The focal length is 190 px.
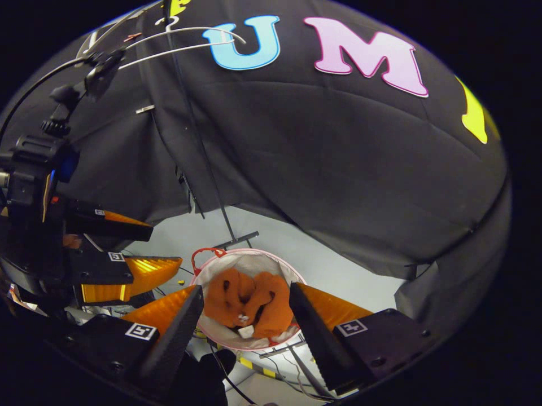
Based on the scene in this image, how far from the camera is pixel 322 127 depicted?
54.2 centimetres

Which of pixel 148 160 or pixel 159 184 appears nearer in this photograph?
pixel 148 160

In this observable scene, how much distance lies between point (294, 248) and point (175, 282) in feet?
2.569

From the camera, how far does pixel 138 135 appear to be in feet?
2.410

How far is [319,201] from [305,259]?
470 mm

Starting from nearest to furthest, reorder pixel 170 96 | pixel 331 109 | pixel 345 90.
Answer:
pixel 345 90
pixel 331 109
pixel 170 96

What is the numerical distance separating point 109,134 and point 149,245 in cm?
103.2

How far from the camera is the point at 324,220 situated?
885mm

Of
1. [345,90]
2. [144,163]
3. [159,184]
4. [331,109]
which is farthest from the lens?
[159,184]

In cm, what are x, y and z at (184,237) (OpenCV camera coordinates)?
(-63.5, 29.6, 120.8)

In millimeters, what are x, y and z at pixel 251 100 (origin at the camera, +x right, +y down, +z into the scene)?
(-55, -433, 567)

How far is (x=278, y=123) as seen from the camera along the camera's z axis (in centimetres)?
60.4

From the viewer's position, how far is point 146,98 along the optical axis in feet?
2.093

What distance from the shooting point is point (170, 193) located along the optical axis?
111.9 cm

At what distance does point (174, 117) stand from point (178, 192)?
23.85 inches

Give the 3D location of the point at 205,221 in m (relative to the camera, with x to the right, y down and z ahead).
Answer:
(-0.494, 0.158, 1.289)

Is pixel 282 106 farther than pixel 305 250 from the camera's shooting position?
No

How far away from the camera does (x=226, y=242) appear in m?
1.104

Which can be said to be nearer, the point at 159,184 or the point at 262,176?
the point at 262,176

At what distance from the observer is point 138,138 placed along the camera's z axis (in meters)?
0.746

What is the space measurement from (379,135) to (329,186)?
12.91 inches

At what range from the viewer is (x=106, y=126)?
56.7 centimetres

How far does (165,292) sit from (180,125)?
113.9 cm
